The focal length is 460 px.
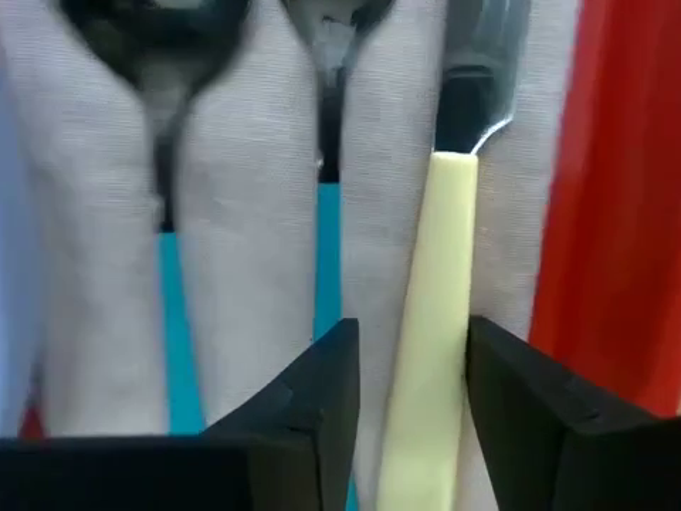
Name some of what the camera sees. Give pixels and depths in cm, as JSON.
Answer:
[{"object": "yellow-handled knife", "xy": [439, 270], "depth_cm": 9.7}, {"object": "teal-handled fork", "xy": [325, 256], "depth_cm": 11.1}, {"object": "teal-handled spoon", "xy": [169, 284], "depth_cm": 11.7}, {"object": "tan napkin", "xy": [253, 227], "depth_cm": 11.3}]

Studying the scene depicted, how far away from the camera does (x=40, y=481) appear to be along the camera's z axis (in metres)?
0.037

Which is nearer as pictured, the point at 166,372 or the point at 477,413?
the point at 477,413

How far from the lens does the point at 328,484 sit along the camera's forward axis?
2.57 inches

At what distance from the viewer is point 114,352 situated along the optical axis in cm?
12.2

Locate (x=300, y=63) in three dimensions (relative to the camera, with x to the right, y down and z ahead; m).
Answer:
(-0.009, -0.041, 0.100)

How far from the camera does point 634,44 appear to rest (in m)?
0.088

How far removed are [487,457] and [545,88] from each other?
7.5 cm

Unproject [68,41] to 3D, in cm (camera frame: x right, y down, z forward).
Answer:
(-6.0, -4.7, 10.4)

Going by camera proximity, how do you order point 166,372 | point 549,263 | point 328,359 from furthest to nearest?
point 166,372 > point 549,263 > point 328,359

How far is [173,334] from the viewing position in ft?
0.394

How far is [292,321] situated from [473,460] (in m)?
0.057

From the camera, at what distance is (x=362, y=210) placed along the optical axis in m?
0.106

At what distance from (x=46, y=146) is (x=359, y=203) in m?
0.075

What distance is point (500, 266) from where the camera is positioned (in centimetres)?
10.1

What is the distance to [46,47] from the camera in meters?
0.105

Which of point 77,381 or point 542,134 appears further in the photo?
point 77,381

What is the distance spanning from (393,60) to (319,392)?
0.069 meters
